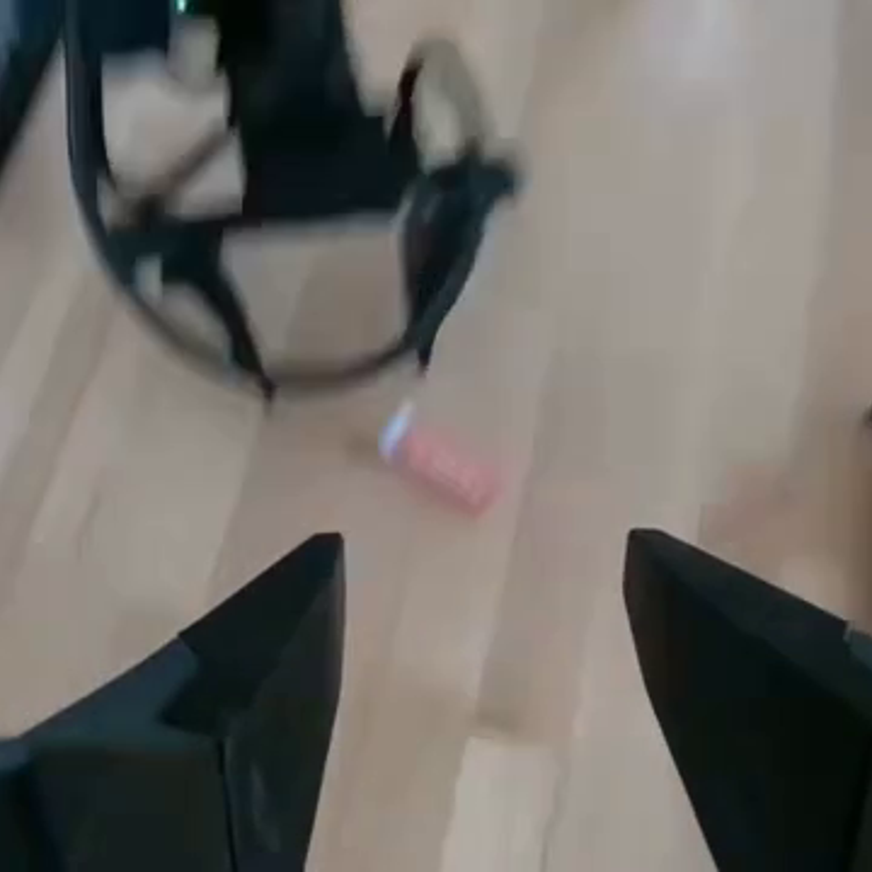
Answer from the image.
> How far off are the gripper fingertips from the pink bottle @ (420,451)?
Around 30.8 cm, I'd say.
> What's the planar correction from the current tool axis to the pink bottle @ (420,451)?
It's 0.7 cm to the left and 10.1 cm down.
